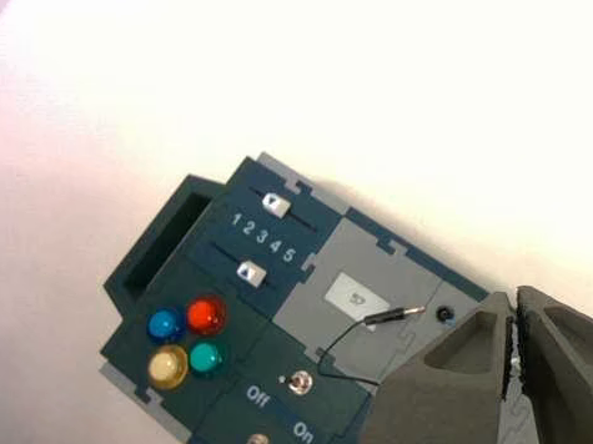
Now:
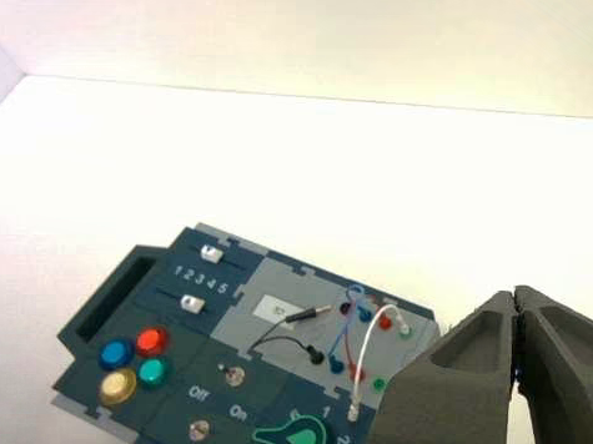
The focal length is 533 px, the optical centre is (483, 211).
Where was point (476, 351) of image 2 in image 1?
on the gripper
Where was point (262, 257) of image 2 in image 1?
[340, 217]
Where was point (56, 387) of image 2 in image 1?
[104, 352]
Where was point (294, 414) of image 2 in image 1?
out of view
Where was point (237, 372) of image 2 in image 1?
[304, 377]
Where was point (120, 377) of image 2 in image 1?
[169, 357]
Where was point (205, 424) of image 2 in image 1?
[263, 440]
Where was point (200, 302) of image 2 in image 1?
[261, 273]
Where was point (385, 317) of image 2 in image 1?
hidden
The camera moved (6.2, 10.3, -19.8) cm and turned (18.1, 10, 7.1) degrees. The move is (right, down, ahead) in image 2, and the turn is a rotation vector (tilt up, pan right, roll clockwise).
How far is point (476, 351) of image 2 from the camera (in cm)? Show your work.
Same point in image 1: it moves with the camera, so can't triangulate
Estimated depth ≈ 9.4 cm
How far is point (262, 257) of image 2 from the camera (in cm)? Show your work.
Same point in image 1: (340, 217)
Lens distortion: small
Corrected for the turn = (340, 217) rotated by (-18.1, -10, -7.1) degrees = (234, 426)
Shift in y = 426 − 257 = 169 px
Pixels from centre = 426 − 211 = 215 px
Depth = (focal length × move down − pixels from centre × move ahead) ÷ shift = (533 × 10.3 − 215 × (-19.8)) ÷ 169 = (5489.9 − (-4257)) ÷ 169 = 9746.9 ÷ 169 = 57.7 cm
